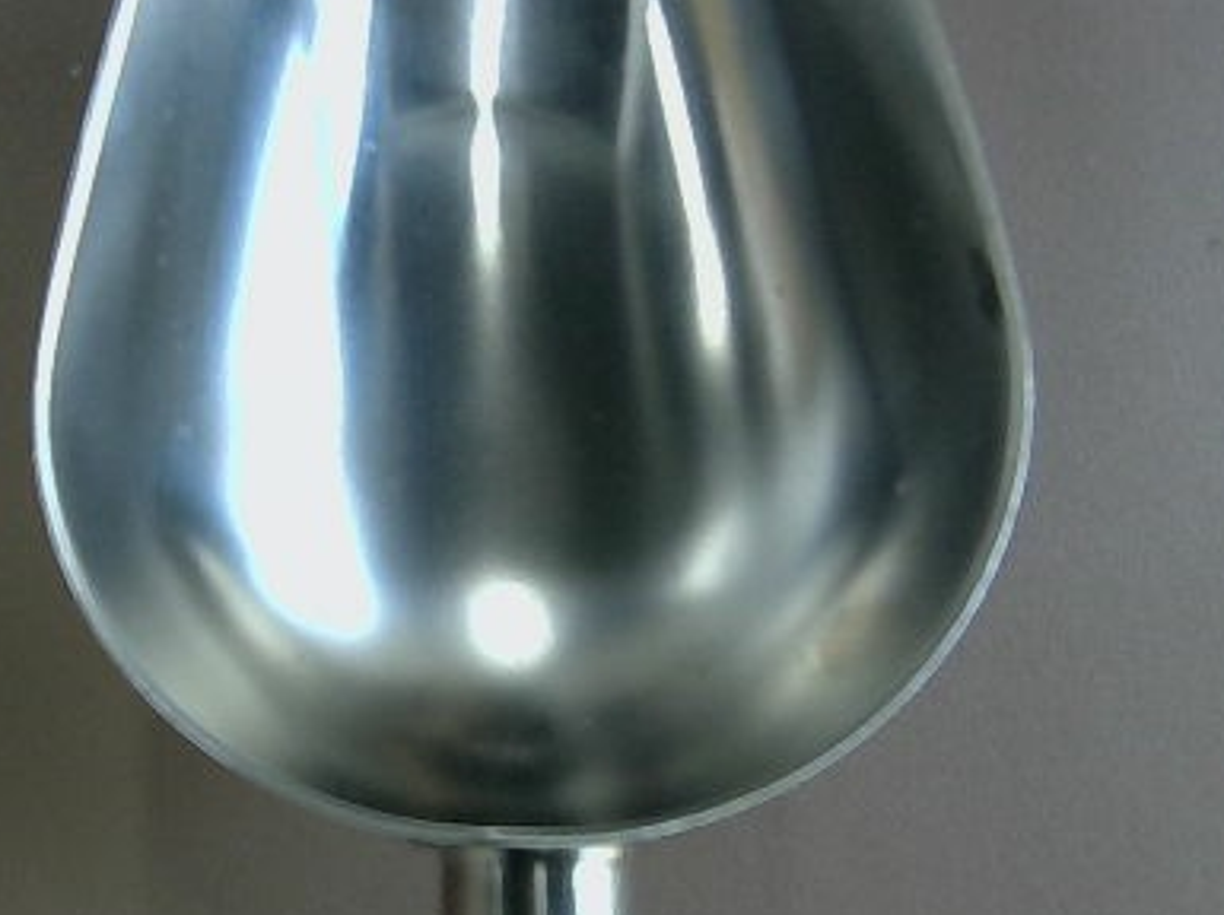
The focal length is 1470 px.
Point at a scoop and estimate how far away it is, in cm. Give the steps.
Location: (529, 398)
Opposite edges: (84, 603), (974, 603)
Span in pixels = 974 − 84 = 890 px
Real span ≈ 8.8 cm
Depth = focal length × real span / span in pixels = 1470 × 8.8 / 890 = 14.5 cm
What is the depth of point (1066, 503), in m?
0.222
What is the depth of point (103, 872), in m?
0.221
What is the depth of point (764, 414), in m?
0.145
